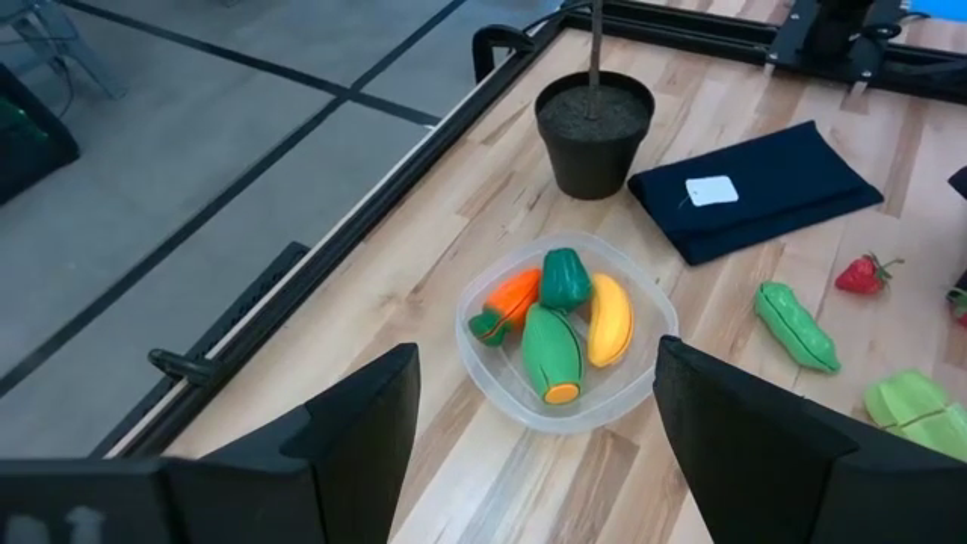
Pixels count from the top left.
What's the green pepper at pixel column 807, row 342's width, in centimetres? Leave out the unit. 3.3
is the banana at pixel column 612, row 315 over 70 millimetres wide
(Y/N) N.
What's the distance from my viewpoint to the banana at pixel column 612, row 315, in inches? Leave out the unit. 16.8
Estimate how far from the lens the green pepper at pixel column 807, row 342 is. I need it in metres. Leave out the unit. 0.404
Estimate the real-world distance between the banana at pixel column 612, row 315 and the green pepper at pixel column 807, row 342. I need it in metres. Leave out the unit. 0.160
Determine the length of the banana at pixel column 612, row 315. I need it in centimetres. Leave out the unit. 7.7
